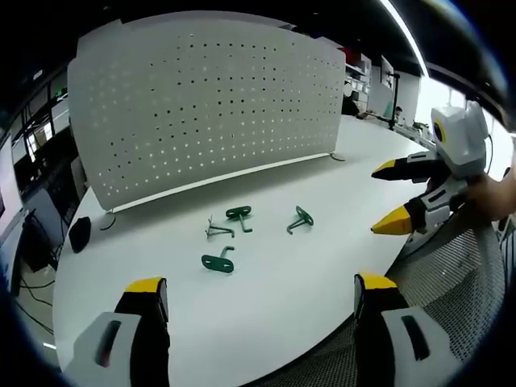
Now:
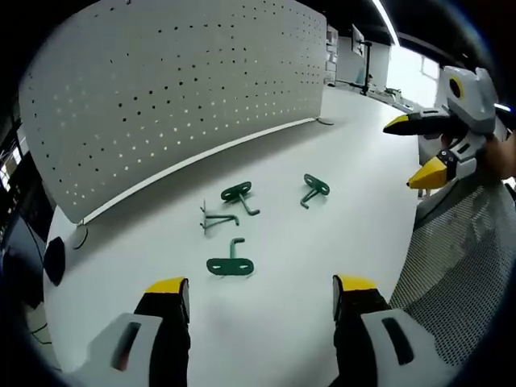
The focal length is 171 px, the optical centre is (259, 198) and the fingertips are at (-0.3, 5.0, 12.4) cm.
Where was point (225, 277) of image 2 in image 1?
[212, 271]
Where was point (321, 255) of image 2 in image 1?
[292, 272]
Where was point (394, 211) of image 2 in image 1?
[373, 248]
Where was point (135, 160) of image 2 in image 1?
[165, 172]
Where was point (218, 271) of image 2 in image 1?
[208, 265]
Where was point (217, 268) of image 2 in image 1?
[208, 263]
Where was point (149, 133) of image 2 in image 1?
[179, 153]
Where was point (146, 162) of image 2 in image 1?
[174, 176]
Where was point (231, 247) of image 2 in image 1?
[223, 251]
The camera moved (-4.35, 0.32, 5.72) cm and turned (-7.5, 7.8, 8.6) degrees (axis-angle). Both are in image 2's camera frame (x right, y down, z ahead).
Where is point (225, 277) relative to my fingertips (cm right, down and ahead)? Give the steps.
Same point in image 1: (212, 271)
Lens distortion: small
Without the rotation = (212, 271) rotated by (7.5, -7.8, -8.6) degrees = (199, 256)
Shift in x = 199 − 225 = -26 px
Pixels from centre = 199 − 259 = -60 px
Depth = (focal length × move right − pixels from centre × move ahead) ÷ shift = (171 × (-4.35) − (-60) × 5.72) ÷ (-26) = (-743.85 − (-343.2)) ÷ (-26) = -400.65 ÷ (-26) = 15.4 cm
Right of the camera ≈ -3.4 cm
Down from the camera ≈ 7.8 cm
Offset = (right, down, depth) − fingertips = (-3.4, 7.8, 15.4) − (-0.3, 5.0, 12.4) = (-3.1, 2.8, 3.0) cm
Is that point where the fingertips would close? no
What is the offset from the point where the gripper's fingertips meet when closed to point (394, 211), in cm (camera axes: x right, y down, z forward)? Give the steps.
Same point in image 1: (373, 248)
Lens distortion: too large to triangulate
Depth by eye ≈ 20.8 cm
Right of the camera ≈ 21.5 cm
Down from the camera ≈ 2.0 cm
Offset = (right, down, depth) − fingertips = (21.5, 2.0, 20.8) − (-0.3, 5.0, 12.4) = (21.8, -3.0, 8.4) cm
Is that point where the fingertips would close? no
